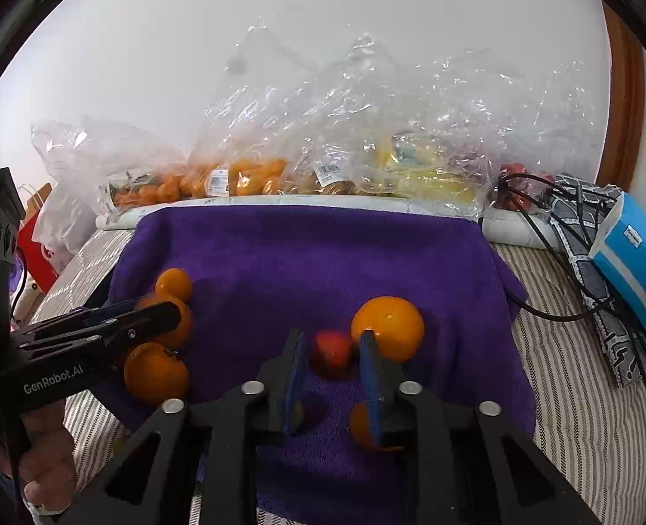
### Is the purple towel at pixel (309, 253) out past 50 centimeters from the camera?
no

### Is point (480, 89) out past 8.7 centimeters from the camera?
yes

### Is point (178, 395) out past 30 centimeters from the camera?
no

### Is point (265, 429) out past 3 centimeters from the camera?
yes

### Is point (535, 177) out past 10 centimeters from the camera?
yes

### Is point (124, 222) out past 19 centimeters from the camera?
yes

